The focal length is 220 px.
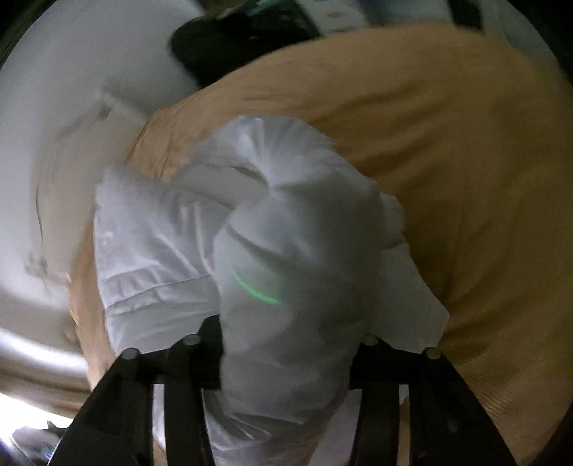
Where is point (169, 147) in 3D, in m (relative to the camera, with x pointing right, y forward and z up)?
(-0.325, 0.534, 0.267)

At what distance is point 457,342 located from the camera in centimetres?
10.1

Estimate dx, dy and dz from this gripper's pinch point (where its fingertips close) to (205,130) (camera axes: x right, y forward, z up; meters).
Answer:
(-0.166, 0.283, 0.273)

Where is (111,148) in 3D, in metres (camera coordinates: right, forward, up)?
(-1.195, 1.097, 0.643)

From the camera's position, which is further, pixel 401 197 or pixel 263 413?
pixel 401 197

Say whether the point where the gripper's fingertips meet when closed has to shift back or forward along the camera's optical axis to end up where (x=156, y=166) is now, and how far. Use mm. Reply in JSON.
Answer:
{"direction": "forward", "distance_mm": 416}

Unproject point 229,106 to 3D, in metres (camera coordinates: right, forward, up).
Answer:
(-0.112, 0.399, 0.288)

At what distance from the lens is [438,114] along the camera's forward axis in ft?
0.507

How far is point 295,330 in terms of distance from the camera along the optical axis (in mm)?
73

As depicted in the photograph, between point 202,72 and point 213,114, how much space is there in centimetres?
105.7

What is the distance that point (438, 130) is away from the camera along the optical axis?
0.151m

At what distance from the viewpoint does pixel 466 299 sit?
4.22 inches

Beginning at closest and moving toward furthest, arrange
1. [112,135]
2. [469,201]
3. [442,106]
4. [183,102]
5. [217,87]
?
[469,201]
[442,106]
[217,87]
[183,102]
[112,135]

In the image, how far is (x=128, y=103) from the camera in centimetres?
107.3

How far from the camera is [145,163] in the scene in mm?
664

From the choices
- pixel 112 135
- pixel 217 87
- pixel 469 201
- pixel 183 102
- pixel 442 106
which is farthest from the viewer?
pixel 112 135

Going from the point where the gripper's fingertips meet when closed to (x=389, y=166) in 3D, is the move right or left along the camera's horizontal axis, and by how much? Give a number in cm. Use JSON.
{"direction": "right", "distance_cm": 9.6}

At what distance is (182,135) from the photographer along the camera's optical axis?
1.667 ft

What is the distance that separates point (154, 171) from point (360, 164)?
0.582 m

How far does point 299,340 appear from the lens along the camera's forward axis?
0.072m

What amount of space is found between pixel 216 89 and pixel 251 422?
2.288 ft

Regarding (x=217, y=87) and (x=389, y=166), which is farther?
(x=217, y=87)

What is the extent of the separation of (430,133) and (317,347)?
8.14 inches

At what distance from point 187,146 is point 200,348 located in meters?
0.484

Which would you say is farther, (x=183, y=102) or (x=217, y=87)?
(x=183, y=102)

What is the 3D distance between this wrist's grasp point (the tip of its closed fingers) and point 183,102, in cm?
91.9

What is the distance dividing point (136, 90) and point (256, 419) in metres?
1.887
